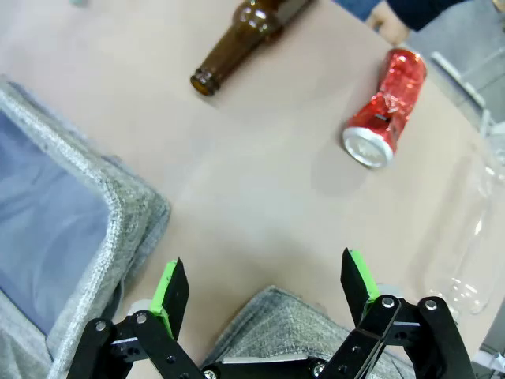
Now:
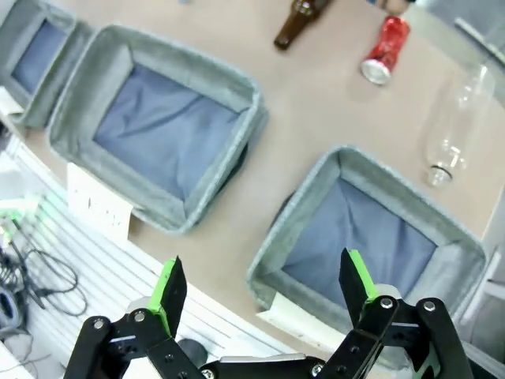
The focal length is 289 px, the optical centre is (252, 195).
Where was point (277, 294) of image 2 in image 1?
out of view
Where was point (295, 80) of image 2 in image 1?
[224, 152]
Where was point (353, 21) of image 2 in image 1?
[336, 50]
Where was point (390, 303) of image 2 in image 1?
on the gripper
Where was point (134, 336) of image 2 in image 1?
on the gripper
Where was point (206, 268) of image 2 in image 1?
out of view
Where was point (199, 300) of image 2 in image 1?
out of view
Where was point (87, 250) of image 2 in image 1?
out of view
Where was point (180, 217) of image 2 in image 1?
[43, 358]
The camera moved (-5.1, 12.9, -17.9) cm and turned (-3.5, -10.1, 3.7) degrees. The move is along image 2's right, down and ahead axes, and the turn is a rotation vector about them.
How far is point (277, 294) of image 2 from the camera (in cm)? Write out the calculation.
In image 1: out of view, so can't triangulate
Estimated depth ~ 36.8 cm
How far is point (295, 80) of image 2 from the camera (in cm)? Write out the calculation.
In image 1: (224, 152)
Lens distortion: too large to triangulate
Estimated depth ~ 43.0 cm
